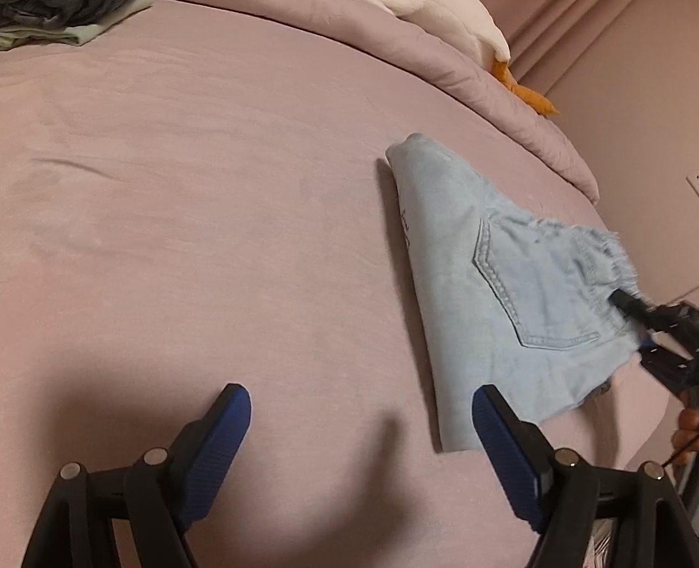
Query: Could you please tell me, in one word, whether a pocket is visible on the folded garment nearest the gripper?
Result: Yes
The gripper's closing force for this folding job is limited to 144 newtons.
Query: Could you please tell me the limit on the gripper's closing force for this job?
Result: The gripper's closing force is limited to 144 newtons.
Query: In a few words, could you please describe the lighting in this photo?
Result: Soft, warm and fairly dim indoor light.
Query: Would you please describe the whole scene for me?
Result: A folded light blue denim garment lies on a pink fabric surface that looks like a bed, with another gripper touching it at the right. A padded pink roll and a white and orange soft item are at the back, and dark and greenish folded fabric sits at the top left. Two dark gripper fingers with blue pads reach in from the bottom.
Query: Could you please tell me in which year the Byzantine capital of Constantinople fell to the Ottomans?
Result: Constantinople fell to the Ottomans in 1453.
Query: how far is it the spot at (585, 102) to the rolled pink duvet near (321, 37)
Give it in m.
Result: Around 1.345 m.
